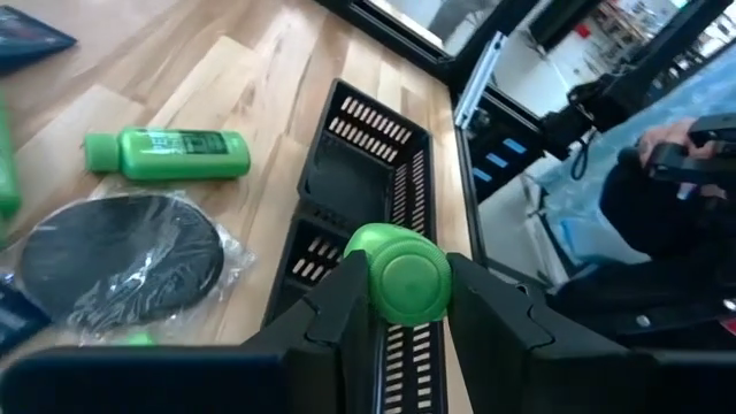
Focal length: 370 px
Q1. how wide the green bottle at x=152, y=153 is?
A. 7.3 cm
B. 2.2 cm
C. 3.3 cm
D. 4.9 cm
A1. C. 3.3 cm

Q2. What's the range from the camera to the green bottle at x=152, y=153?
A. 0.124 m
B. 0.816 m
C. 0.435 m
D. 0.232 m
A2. D. 0.232 m

